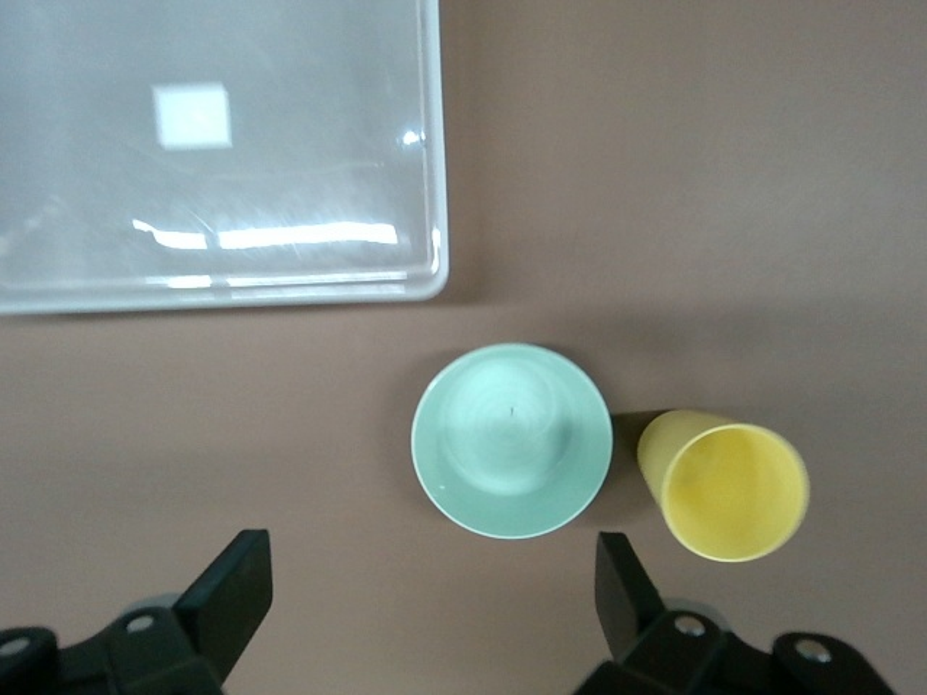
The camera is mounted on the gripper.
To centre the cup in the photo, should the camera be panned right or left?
right

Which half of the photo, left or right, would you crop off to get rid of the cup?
right

